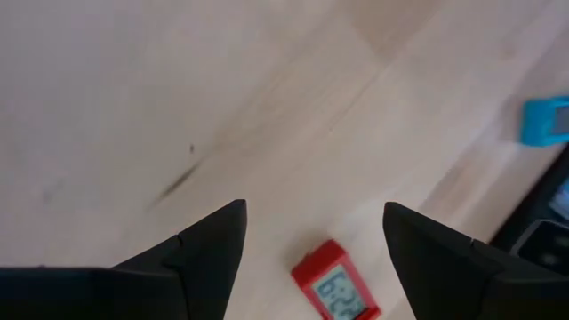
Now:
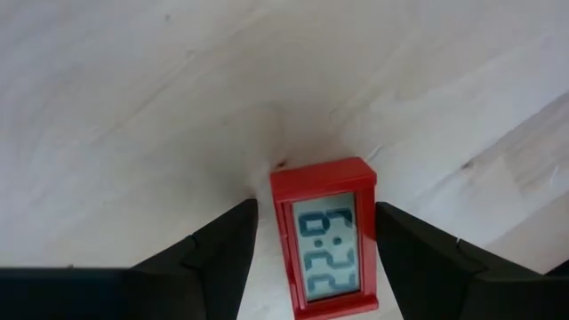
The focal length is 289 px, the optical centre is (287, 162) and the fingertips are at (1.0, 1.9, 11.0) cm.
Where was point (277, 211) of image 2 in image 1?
[305, 293]
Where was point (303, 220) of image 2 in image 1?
[320, 289]
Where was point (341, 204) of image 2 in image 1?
[337, 271]
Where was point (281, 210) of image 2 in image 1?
[307, 292]
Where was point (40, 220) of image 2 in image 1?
out of view
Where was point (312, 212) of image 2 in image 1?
[323, 283]
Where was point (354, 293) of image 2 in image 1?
[365, 311]
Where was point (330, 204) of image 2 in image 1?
[330, 274]
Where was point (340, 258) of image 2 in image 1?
[348, 296]
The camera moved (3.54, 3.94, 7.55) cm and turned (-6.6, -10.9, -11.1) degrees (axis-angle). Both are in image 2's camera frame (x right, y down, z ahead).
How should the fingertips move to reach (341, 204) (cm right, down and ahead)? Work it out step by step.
Match in image 1: (337, 271)
Lens distortion: small
Corrected for the turn = (337, 271) rotated by (6.6, 10.9, 11.1) degrees = (373, 251)
Disparity in y = 251 − 204 = 47 px
Pixels from centre = 251 − 162 = 89 px
Depth = (focal length × move down − pixels from centre × move ahead) ÷ disparity = (289 × 3.94 − 89 × 7.55) ÷ 47 = (1138.66 − 671.95) ÷ 47 = 466.71 ÷ 47 = 9.9 cm
Right of the camera = (x − centre x) × depth ÷ focal length = (341 − 287) × 9.9 ÷ 289 = 1.8 cm
Down from the camera = (y − centre y) × depth ÷ focal length = (204 − 162) × 9.9 ÷ 289 = 1.4 cm
From the fingertips = (right, down, depth) − fingertips = (1.8, 1.4, 9.9) − (1.0, 1.9, 11.0) = (0.8, -0.5, -1.1) cm
Would the fingertips close on that exact spot? yes
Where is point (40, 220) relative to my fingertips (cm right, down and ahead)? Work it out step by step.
Match in image 1: out of view, so can't triangulate
Depth ≈ 9.7 cm
Right of the camera = (x − centre x) × depth ÷ focal length = (40 − 287) × 9.7 ÷ 289 = -8.3 cm
Down from the camera = (y − centre y) × depth ÷ focal length = (220 − 162) × 9.7 ÷ 289 = 1.9 cm
From the fingertips = (right, down, depth) − fingertips = (-8.3, 1.9, 9.7) − (1.0, 1.9, 11.0) = (-9.3, 0.0, -1.3) cm
Would the fingertips close on that exact spot? no
